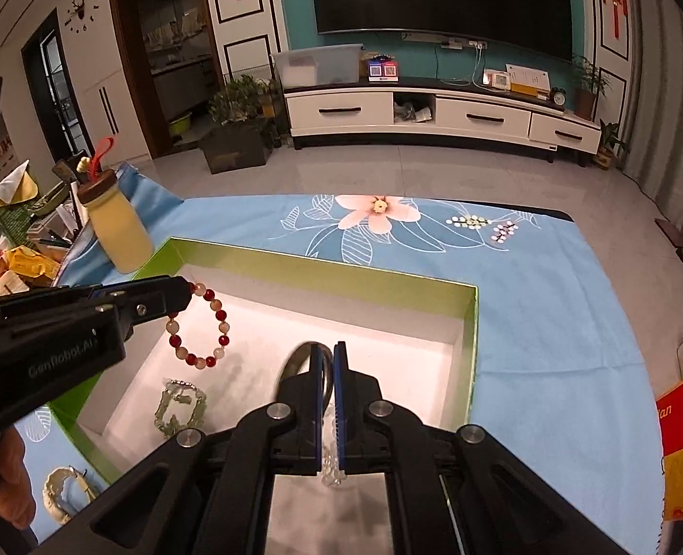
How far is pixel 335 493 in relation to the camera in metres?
0.160

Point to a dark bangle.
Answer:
[296, 360]

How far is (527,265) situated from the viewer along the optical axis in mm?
291

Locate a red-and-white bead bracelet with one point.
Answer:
(200, 324)

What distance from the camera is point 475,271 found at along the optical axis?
293 mm

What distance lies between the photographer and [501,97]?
1.265 metres

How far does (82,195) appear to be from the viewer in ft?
0.833

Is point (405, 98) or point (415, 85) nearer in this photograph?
point (415, 85)

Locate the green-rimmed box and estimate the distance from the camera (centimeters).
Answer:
[471, 348], 15.6 centimeters

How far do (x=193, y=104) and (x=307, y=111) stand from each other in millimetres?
2140

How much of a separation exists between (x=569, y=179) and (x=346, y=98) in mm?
1436

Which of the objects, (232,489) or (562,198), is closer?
(232,489)

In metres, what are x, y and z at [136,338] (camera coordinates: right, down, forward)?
(-0.195, 0.058, 0.228)

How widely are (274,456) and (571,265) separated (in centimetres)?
37.6

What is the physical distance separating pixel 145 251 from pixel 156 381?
0.216m

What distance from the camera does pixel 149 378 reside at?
0.226 m

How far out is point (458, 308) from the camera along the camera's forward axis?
20.0 cm

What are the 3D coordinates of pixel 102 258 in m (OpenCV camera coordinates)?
(-0.351, -0.028, 0.331)

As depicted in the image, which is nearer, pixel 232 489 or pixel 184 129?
pixel 232 489

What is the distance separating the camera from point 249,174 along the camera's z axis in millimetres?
1548
